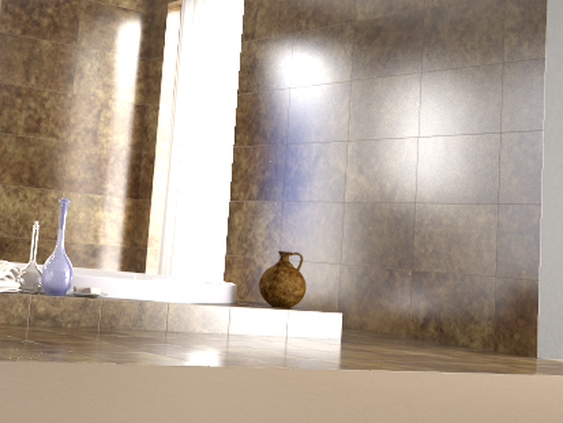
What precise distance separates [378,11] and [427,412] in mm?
4100

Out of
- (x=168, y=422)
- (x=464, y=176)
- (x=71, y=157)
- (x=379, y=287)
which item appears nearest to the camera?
(x=168, y=422)

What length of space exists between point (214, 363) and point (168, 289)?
5.11 feet

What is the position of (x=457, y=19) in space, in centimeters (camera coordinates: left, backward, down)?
(-94, -635, -103)

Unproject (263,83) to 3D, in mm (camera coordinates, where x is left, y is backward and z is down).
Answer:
(116, -7708, -837)

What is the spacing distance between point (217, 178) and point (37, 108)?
1440 millimetres

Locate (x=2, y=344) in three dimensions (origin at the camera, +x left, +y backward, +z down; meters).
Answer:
(0.92, -3.89, 0.43)

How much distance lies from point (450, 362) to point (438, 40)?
2.13 m

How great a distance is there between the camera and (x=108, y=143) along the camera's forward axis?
871 cm

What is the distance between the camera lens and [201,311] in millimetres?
5396

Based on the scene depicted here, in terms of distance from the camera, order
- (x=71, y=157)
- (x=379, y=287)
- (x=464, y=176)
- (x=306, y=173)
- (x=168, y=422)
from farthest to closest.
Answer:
(x=71, y=157), (x=306, y=173), (x=379, y=287), (x=464, y=176), (x=168, y=422)

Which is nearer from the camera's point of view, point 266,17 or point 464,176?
point 464,176

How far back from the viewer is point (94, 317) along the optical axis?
5067mm

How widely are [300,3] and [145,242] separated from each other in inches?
90.4

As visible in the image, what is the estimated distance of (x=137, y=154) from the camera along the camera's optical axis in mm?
8861

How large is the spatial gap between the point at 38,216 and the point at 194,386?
17.7 ft

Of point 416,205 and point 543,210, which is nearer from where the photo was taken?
point 543,210

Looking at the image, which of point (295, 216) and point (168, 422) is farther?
point (295, 216)

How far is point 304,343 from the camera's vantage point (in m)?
5.33

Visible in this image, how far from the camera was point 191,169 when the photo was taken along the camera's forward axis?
8.24 meters

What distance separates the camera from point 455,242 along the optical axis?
6256 mm

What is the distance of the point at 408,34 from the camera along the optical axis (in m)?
6.65

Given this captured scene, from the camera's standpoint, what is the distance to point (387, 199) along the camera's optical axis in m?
6.69
